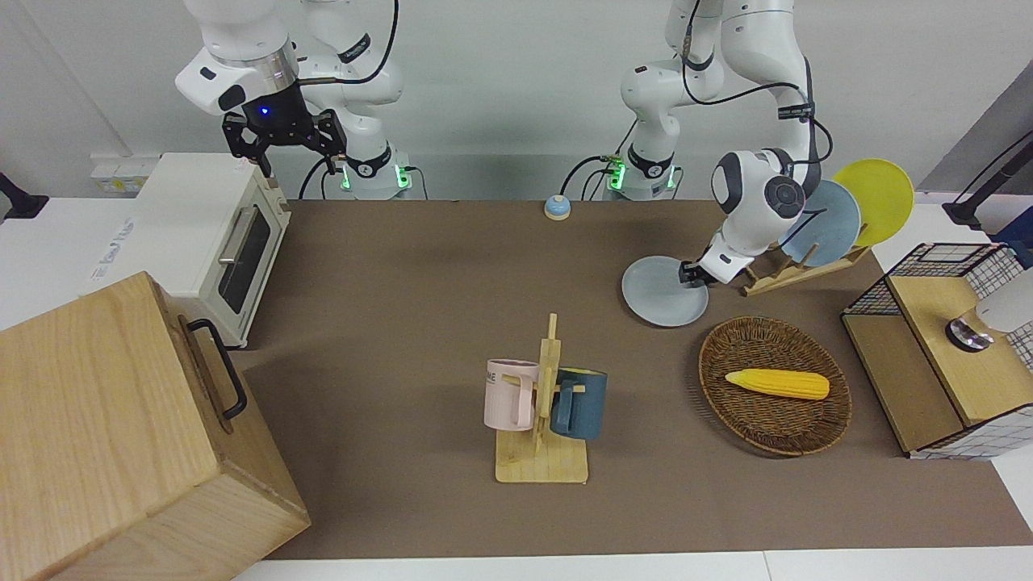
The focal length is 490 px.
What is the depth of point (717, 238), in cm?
91.2
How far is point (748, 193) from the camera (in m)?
0.82
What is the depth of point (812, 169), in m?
0.85
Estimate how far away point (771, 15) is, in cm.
78.0
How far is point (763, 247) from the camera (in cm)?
87.6
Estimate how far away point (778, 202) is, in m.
0.78
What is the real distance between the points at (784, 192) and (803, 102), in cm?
18.5
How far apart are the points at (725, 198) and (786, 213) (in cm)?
10.8
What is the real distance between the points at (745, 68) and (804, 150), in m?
0.17
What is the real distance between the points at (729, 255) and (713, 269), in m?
0.04
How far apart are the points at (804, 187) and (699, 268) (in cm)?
23.7
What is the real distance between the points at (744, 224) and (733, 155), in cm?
12.8
